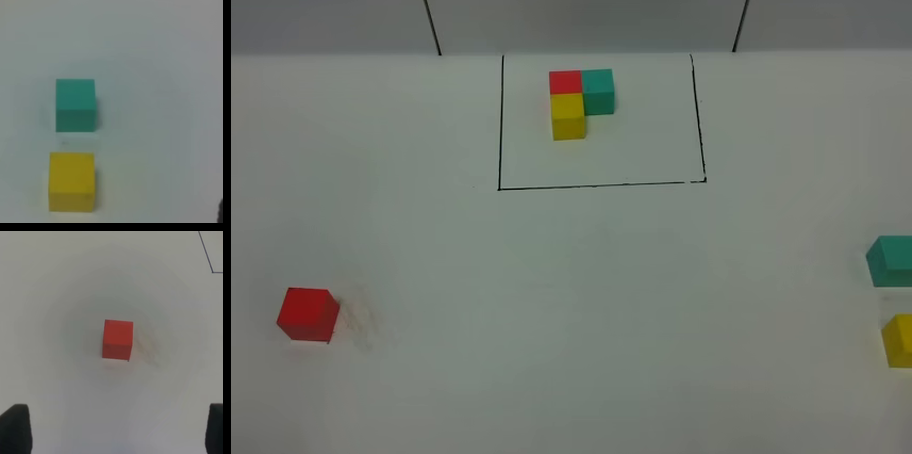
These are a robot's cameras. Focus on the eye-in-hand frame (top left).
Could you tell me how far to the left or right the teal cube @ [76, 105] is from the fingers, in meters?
right 0.022 meters
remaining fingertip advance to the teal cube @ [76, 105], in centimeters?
28.5 centimeters
